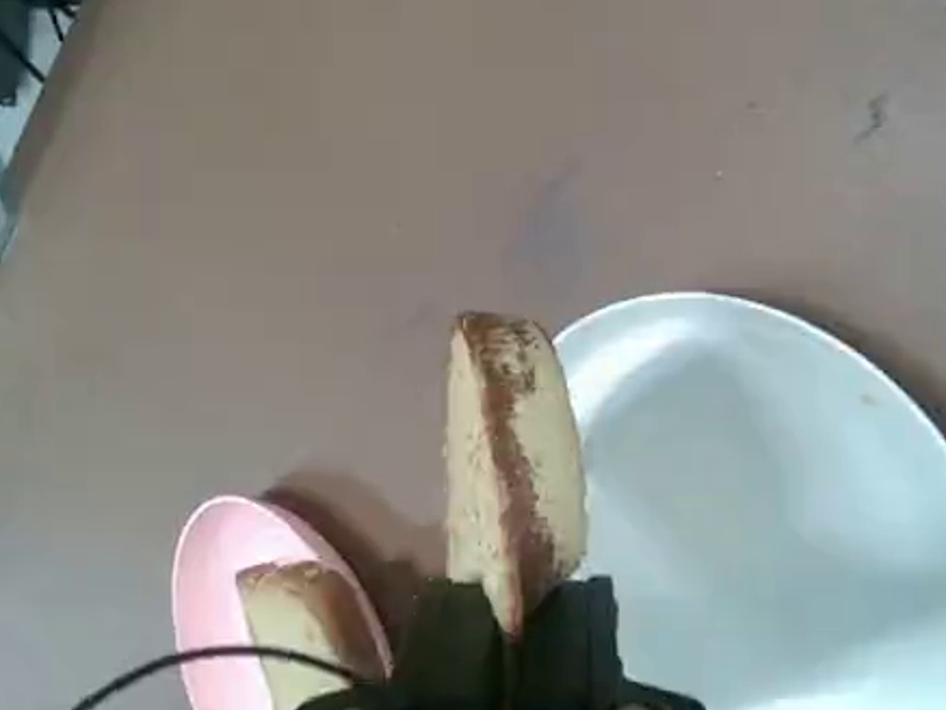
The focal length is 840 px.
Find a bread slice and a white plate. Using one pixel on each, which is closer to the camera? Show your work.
Bread slice: pixel (516, 488), depth ≈ 13.5 cm
White plate: pixel (795, 537), depth ≈ 25.2 cm
Comparison: 13.5 < 25.2
Answer: bread slice
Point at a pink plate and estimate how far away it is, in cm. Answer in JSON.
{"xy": [232, 535], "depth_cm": 45.8}
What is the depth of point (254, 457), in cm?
45.9
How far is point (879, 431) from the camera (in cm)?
22.5
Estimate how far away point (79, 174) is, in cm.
54.9
